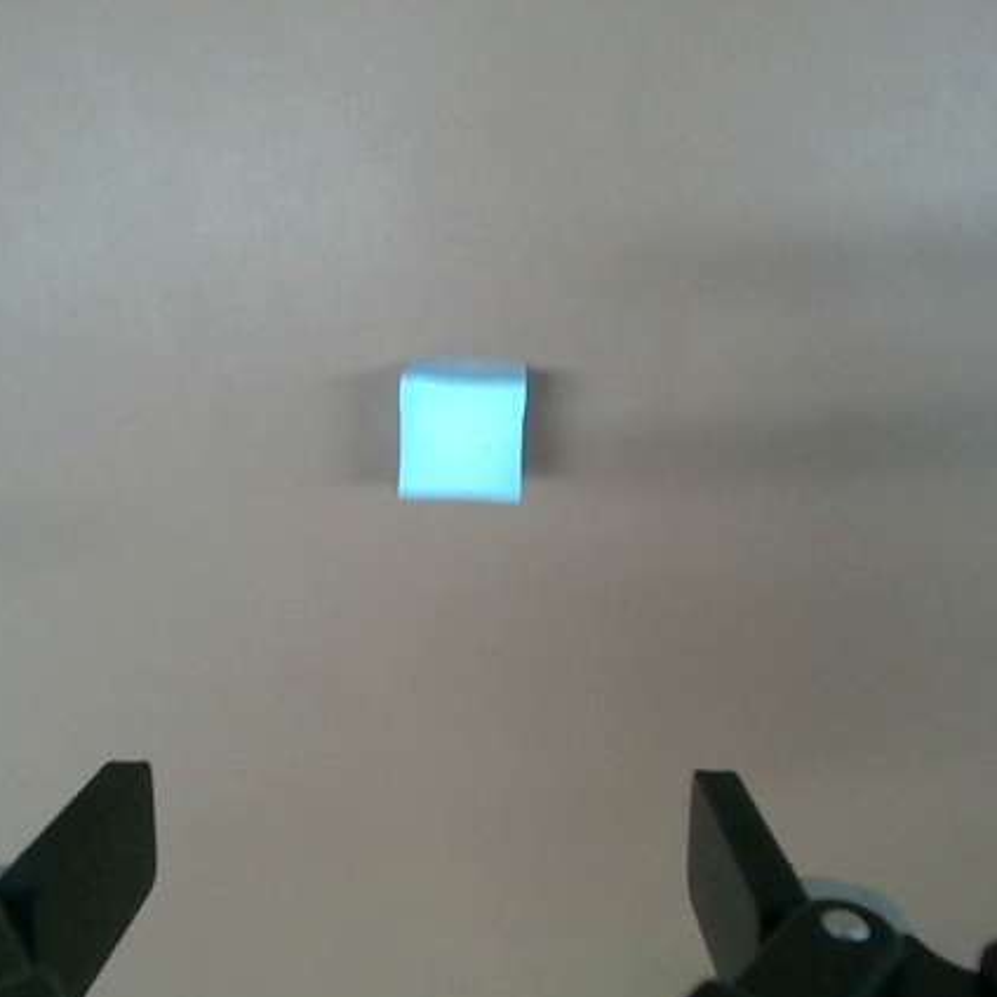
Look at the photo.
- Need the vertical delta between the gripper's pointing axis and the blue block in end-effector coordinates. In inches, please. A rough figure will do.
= up by 3
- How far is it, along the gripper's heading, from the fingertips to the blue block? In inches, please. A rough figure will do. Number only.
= 11
